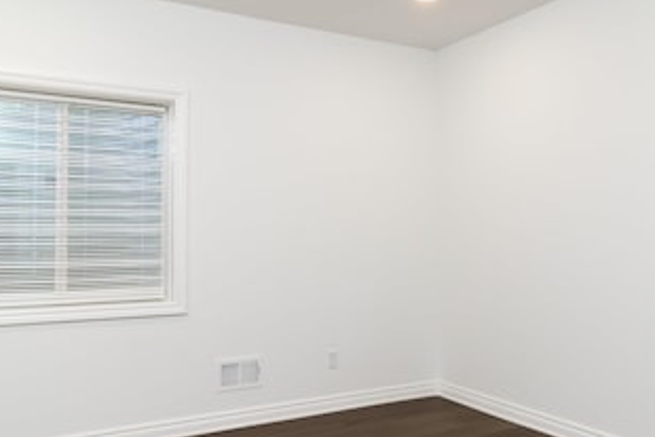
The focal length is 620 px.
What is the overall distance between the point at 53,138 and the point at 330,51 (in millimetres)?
1896

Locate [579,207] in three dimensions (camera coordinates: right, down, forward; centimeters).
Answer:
(152, -6, 360)

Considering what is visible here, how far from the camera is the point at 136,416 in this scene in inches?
148

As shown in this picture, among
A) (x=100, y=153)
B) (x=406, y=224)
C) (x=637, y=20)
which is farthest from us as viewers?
(x=406, y=224)

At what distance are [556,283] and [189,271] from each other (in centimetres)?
230

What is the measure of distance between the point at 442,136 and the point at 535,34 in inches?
43.4

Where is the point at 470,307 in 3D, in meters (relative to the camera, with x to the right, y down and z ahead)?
(1.06, 0.66, 4.47)

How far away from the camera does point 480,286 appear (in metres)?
4.38

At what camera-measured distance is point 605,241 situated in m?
3.43

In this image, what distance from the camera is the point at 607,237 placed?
3419 millimetres

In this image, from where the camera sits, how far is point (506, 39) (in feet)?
13.7

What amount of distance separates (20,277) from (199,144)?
4.21ft

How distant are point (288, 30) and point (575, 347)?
279 cm

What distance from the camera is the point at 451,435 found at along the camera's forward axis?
3756 mm

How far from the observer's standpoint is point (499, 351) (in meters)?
4.18

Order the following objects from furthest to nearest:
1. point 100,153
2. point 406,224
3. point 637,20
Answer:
point 406,224, point 100,153, point 637,20

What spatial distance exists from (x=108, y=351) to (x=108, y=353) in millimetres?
12

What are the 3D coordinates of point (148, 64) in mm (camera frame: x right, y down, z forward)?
(-1071, -936, 3882)

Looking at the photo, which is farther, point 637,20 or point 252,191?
point 252,191

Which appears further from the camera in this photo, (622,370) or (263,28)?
(263,28)

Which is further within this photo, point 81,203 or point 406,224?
point 406,224

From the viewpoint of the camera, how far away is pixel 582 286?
141 inches

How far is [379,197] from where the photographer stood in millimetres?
4584
